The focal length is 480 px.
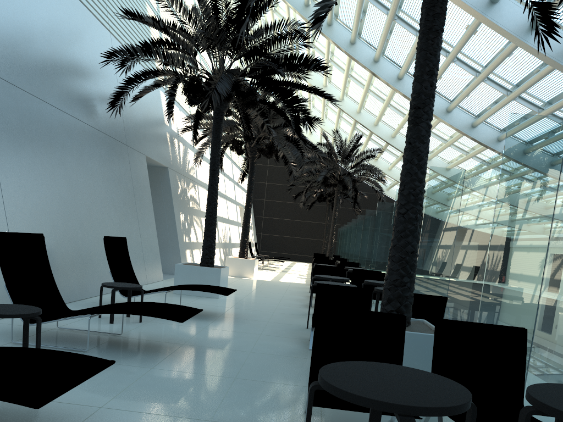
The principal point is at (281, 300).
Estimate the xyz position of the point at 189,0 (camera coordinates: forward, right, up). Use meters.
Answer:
(20.34, -3.91, 12.73)

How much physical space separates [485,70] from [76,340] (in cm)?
1180

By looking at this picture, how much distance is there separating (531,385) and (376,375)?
0.81m

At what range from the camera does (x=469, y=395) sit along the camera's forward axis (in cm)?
208

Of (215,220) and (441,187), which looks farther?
(215,220)

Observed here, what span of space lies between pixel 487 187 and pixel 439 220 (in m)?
1.15

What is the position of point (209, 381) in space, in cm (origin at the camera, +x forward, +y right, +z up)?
(446, -67, -75)

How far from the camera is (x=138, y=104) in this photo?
12.4 m

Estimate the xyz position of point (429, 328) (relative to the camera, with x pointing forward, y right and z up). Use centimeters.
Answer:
(500, 154, -29)

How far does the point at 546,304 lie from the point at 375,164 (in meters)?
25.0

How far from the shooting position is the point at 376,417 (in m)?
2.58

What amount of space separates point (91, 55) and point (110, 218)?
3.35m

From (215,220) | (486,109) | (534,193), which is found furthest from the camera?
(486,109)

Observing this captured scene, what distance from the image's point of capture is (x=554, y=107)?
39.3 ft

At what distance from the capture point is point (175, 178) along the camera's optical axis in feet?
49.6

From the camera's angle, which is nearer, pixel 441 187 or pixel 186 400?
pixel 186 400

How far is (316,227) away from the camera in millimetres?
34848

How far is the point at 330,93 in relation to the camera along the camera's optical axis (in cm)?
2162

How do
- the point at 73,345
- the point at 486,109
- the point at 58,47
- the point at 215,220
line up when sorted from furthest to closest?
the point at 486,109, the point at 215,220, the point at 58,47, the point at 73,345

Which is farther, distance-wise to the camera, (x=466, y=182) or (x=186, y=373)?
(x=466, y=182)

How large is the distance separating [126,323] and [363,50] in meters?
13.2

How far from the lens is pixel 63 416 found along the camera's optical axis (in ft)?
10.9

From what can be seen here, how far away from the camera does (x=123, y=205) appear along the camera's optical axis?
1061 centimetres
